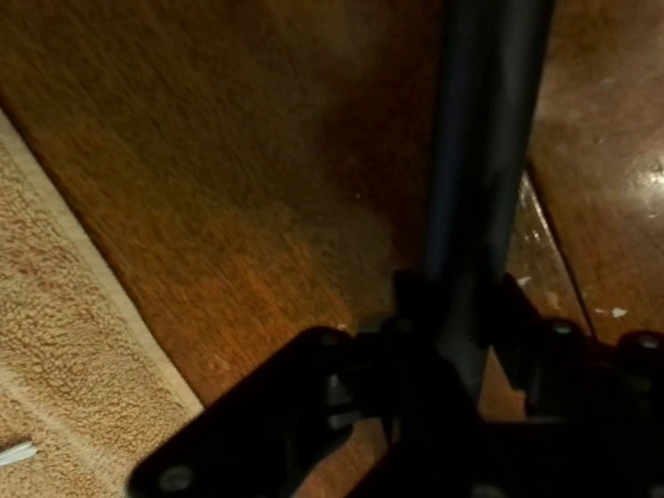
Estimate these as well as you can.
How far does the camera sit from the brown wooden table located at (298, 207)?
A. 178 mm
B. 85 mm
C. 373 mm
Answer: A
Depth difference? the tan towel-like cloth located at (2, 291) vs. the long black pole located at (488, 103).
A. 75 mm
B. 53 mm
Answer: A
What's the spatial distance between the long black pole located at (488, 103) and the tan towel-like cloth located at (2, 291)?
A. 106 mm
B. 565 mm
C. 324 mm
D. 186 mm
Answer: D
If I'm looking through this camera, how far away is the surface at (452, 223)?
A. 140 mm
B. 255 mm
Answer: A
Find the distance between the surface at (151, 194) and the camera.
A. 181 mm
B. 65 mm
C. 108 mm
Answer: A
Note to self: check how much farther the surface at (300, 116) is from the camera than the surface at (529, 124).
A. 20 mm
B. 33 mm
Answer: B
